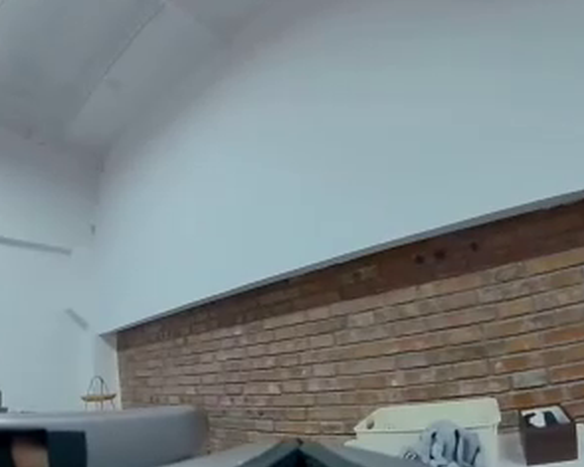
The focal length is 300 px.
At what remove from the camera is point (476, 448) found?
428mm

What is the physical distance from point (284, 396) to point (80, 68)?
2484mm

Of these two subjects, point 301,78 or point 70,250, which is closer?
point 301,78

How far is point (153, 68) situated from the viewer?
1981 mm

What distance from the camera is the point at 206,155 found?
63.63 inches

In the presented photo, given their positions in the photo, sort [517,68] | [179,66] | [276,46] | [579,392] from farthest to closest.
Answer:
[179,66]
[276,46]
[517,68]
[579,392]

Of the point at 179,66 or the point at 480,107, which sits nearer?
the point at 480,107

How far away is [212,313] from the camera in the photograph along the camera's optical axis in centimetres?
151.4

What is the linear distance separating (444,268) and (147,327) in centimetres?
183.6

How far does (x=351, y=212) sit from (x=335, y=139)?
12.59 inches

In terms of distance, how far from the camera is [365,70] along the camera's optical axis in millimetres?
1183

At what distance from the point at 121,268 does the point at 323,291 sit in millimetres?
1509

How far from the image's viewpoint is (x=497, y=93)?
0.86 meters

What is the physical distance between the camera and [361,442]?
592 millimetres

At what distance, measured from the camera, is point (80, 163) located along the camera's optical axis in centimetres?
246.0

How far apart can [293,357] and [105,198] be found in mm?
2149

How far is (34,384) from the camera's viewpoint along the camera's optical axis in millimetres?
1526

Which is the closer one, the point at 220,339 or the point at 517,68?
the point at 517,68

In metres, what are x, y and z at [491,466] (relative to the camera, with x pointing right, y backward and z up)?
(0.428, -0.429, -0.473)

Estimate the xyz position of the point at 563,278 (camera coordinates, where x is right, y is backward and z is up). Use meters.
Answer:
(0.831, -0.714, -0.097)

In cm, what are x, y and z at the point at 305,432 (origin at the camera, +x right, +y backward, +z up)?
(5.0, -103.8, -80.3)

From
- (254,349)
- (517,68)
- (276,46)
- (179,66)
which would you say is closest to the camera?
(517,68)

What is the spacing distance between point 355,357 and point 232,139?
1.19 m
